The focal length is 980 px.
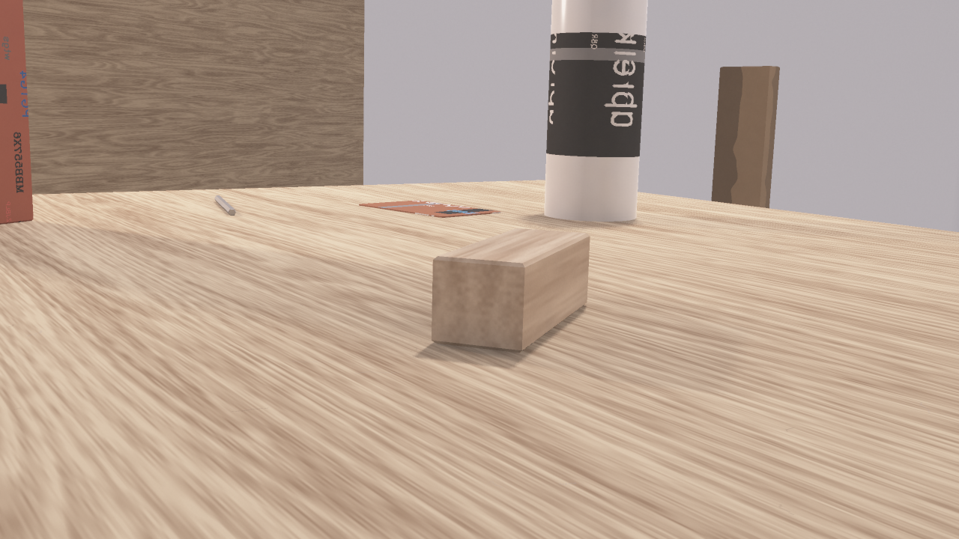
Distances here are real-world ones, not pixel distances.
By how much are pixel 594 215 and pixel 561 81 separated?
0.086 metres

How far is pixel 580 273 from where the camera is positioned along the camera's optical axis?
13.44 inches

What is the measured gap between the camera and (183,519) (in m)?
0.167

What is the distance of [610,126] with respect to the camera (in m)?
0.606

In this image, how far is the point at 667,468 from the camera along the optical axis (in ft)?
0.645

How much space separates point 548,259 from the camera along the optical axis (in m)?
0.301

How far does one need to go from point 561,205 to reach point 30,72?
141.31 inches

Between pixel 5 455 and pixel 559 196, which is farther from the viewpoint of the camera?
pixel 559 196

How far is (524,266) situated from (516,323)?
1.7cm

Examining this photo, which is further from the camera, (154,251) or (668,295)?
(154,251)

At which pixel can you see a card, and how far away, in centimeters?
[430, 209], 65.1 centimeters

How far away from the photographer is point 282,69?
16.548 feet

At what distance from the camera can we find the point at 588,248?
350 millimetres

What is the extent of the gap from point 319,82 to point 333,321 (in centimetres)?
519.4

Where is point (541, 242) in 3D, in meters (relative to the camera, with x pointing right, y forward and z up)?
(0.020, 0.324, 0.009)

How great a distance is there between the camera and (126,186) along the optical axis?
13.682ft

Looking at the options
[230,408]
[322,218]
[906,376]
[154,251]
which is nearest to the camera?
[230,408]

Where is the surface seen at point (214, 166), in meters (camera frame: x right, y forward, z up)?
(-1.252, 4.651, 0.487)
